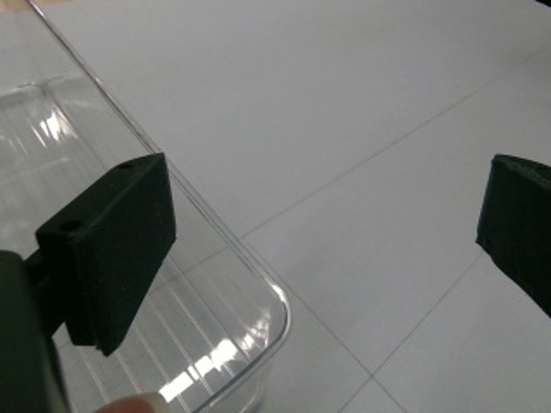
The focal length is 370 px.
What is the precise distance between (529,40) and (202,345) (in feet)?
1.54

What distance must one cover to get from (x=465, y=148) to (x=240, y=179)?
17.0 centimetres

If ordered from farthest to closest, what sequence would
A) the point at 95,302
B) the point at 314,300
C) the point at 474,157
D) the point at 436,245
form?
the point at 474,157 → the point at 436,245 → the point at 314,300 → the point at 95,302

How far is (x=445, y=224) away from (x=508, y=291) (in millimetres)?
50

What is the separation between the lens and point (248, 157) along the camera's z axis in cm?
23.6

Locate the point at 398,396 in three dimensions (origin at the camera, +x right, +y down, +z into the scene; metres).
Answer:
(0.052, 0.080, 0.153)

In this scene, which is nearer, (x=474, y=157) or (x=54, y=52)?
(x=474, y=157)

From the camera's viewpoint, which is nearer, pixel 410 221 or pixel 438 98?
pixel 410 221

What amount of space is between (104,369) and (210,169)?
118mm

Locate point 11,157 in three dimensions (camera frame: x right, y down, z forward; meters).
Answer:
(-0.146, -0.027, 0.216)

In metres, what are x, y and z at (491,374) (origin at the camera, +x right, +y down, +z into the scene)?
(0.099, 0.077, 0.163)

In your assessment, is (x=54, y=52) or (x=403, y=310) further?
(x=54, y=52)

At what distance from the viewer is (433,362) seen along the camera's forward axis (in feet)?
0.54

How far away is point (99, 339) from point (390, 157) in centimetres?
21.9

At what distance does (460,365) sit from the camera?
0.539 feet

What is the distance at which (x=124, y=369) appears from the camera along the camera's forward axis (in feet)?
0.49

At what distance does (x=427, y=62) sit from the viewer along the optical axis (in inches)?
13.46

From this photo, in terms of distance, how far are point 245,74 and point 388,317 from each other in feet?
0.69

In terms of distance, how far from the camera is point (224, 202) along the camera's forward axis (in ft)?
0.69

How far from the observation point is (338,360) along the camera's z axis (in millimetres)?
161

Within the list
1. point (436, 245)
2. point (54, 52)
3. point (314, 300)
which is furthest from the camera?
point (54, 52)

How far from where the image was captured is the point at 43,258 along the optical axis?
0.07 meters

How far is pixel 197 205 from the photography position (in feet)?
0.68
